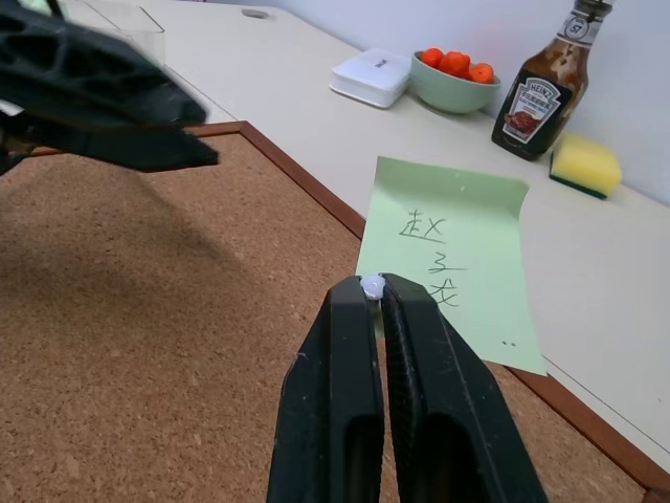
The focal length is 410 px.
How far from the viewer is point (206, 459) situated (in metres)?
0.15

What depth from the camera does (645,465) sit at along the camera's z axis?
0.617ft

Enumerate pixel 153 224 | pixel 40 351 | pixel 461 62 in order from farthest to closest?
pixel 461 62 > pixel 153 224 > pixel 40 351

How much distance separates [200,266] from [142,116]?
4.13 inches

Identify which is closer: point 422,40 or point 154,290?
point 154,290

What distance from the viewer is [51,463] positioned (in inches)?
5.42

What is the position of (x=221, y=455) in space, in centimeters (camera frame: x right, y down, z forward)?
(-4.0, 7.6, 15.2)

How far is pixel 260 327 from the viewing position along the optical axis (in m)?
0.20

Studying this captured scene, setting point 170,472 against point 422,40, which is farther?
point 422,40

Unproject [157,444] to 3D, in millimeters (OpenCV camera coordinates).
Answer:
(-63, 71, 150)

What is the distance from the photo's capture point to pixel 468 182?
0.459ft

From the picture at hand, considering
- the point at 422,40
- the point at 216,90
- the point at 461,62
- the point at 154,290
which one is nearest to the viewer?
the point at 154,290

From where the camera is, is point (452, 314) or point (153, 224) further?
point (153, 224)

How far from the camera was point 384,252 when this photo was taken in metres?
0.13

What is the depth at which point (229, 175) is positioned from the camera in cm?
30.5

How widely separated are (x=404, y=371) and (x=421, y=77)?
55.3 cm

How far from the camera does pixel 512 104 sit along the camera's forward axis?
491 mm

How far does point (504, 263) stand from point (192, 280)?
15.3cm

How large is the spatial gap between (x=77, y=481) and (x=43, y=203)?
16.8 centimetres

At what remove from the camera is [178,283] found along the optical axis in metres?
0.21

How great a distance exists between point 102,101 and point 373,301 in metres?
0.10

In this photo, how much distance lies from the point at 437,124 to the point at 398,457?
518 millimetres

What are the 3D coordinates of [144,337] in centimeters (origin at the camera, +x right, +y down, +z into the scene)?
(-8.2, 3.8, 18.3)
